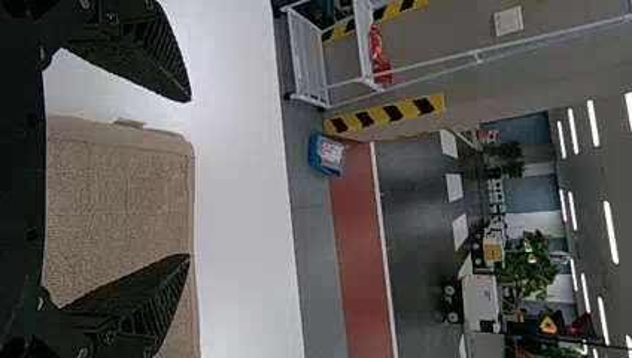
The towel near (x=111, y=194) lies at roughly 0.26m from the camera.
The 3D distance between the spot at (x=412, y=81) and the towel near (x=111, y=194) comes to 1.81m.
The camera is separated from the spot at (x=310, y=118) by 2.11m.
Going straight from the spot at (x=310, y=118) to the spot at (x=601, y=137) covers 7.01m.
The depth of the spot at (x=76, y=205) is 0.24m.
